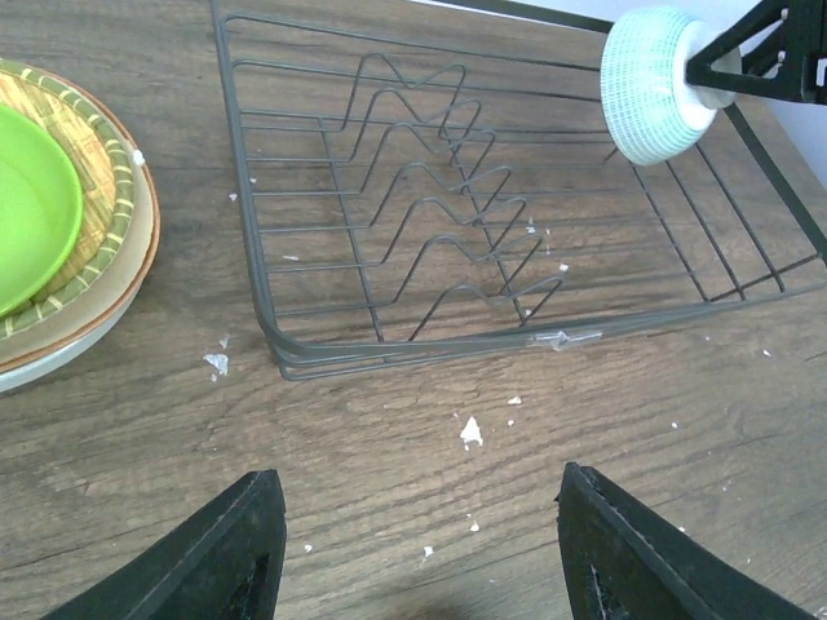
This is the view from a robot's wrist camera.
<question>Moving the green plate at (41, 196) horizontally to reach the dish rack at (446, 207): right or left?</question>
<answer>Right</answer>
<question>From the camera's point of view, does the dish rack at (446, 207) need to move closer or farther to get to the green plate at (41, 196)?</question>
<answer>Closer</answer>
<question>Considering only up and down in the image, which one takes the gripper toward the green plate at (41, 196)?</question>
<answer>Up</answer>
